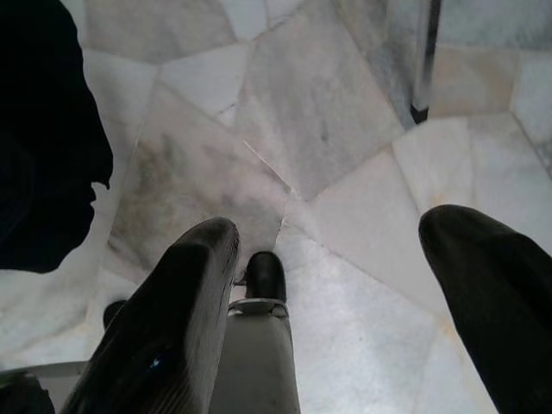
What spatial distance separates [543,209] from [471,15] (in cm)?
39.7

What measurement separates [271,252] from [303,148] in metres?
0.205

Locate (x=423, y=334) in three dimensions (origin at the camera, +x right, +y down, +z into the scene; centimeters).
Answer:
(26.8, 23.9, 63.3)

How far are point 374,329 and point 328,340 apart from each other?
0.287 ft

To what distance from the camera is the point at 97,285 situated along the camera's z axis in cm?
65.6

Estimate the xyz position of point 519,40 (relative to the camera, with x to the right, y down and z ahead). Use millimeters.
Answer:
(468, -316, 670)

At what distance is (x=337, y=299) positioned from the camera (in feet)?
2.108

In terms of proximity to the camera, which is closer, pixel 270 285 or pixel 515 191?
pixel 270 285

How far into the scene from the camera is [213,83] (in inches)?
26.77

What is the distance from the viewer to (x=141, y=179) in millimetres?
668

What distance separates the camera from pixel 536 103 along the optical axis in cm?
66.2

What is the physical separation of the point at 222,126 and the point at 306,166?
7.07 inches

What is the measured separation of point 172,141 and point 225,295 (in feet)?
2.067

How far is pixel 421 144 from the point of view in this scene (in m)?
0.659

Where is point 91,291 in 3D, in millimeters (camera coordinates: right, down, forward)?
(-351, 166, 656)

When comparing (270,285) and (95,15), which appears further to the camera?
(95,15)

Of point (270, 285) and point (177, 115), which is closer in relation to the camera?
point (270, 285)

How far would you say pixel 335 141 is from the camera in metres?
0.663

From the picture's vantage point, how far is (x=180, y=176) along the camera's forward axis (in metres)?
0.667

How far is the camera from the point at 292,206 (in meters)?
0.656

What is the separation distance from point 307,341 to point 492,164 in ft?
1.587
